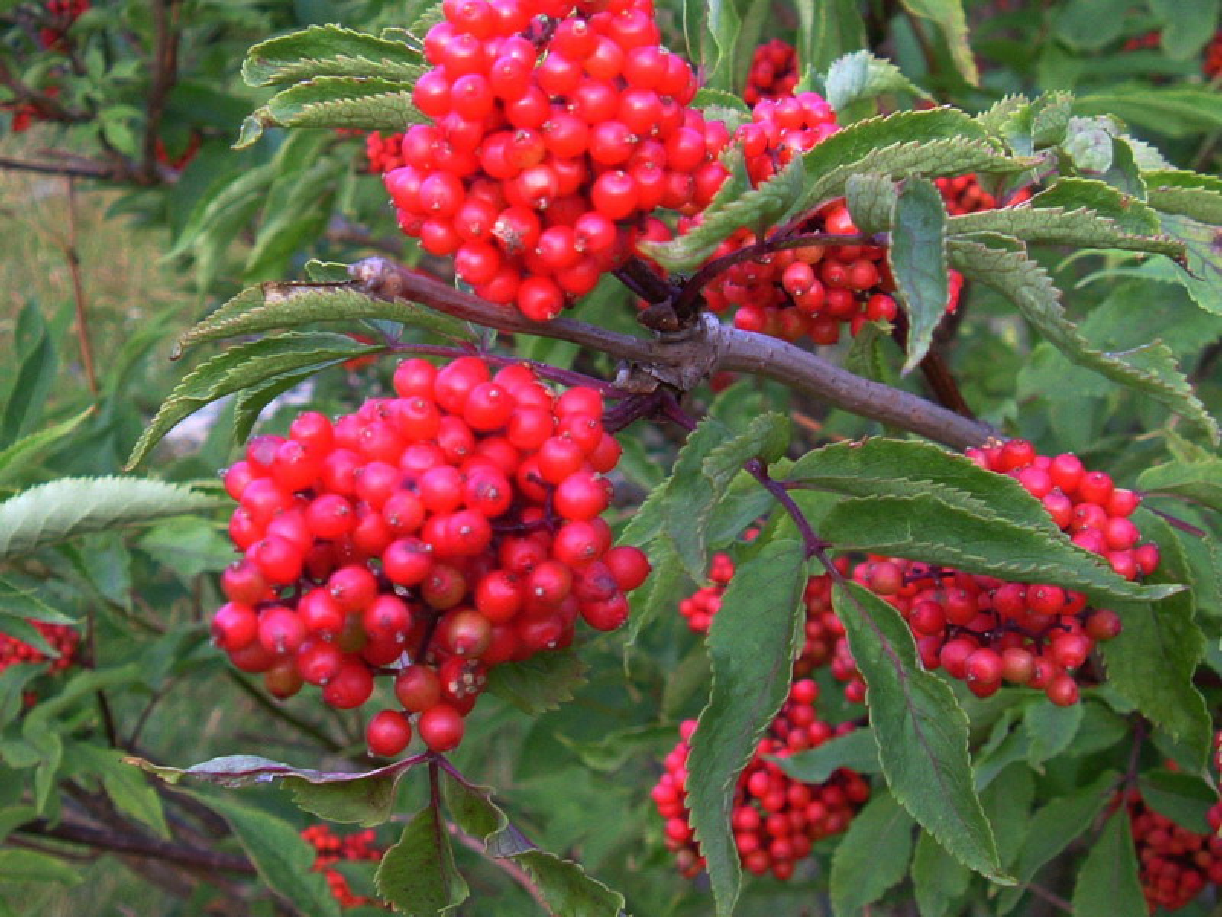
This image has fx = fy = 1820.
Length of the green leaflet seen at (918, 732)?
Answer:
~2.0 inches
